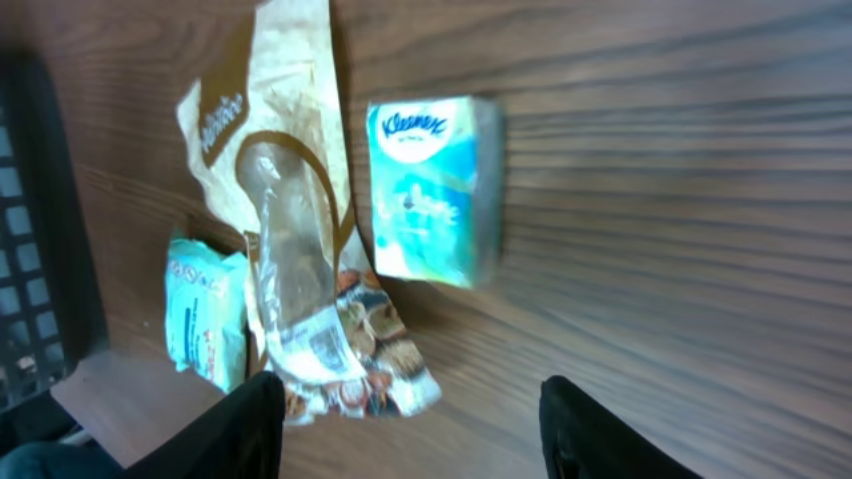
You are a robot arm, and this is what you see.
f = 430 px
For a straight-on approach to the tan PanTree snack bag at column 258, row 108, shift the end effector 77 millimeters to the left and 43 millimeters up.
In the pointing direction, the distance still to close between the jaws and the packet at column 205, row 274 is 189 millimeters.
Seen from the wrist camera, the teal tissue pack at column 433, row 137 sits off the gripper axis vertically, at 38 millimeters up.
To line up with the packet at column 205, row 274, the gripper must shift left.
